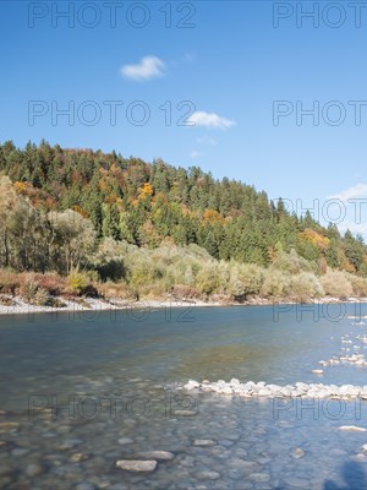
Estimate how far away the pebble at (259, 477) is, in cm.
605.9
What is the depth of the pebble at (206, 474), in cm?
606.6
